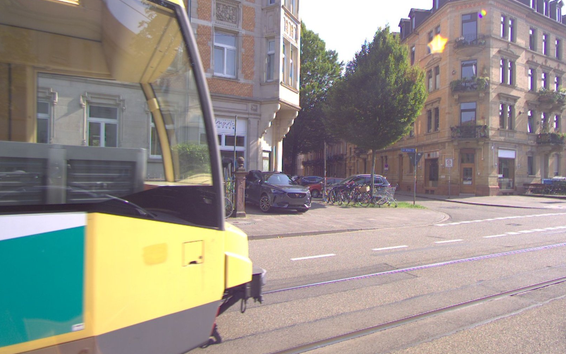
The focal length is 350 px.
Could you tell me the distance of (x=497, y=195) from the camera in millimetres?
26843

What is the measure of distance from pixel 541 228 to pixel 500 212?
226 inches

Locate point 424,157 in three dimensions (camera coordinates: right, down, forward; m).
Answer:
(13.45, -1.73, 32.80)

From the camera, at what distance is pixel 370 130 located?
17.1 meters

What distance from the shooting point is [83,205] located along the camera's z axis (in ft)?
6.03

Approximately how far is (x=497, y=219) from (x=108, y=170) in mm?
14706

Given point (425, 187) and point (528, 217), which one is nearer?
point (528, 217)

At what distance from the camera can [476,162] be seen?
2797cm

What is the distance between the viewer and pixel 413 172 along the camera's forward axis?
3389cm

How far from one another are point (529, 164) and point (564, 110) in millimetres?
8183

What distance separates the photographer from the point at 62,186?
1.79m

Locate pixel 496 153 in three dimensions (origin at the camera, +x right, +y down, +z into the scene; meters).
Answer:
(17.80, -1.92, 28.60)

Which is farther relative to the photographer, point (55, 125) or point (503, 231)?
point (503, 231)

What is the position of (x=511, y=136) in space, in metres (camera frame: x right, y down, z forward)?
(19.81, -3.39, 29.67)

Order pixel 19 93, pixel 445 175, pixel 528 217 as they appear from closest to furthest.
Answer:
pixel 19 93 < pixel 528 217 < pixel 445 175

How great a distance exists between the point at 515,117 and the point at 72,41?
3553cm

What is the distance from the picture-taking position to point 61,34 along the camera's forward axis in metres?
1.79

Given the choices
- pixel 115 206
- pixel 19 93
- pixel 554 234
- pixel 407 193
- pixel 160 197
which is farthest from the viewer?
pixel 407 193

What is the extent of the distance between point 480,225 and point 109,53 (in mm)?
12407

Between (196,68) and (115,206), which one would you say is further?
(196,68)

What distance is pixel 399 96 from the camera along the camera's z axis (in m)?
16.9

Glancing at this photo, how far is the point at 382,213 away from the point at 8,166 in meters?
13.9

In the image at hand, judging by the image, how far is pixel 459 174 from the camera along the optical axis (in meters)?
28.8
